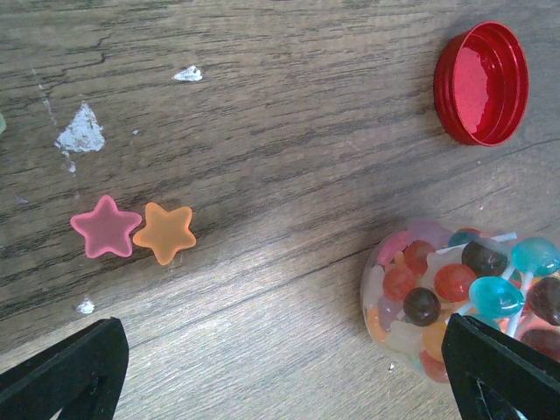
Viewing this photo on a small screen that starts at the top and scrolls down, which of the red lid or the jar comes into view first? the red lid
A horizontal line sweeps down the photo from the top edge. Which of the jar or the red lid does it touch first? the red lid
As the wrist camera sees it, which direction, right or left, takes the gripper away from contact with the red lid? left
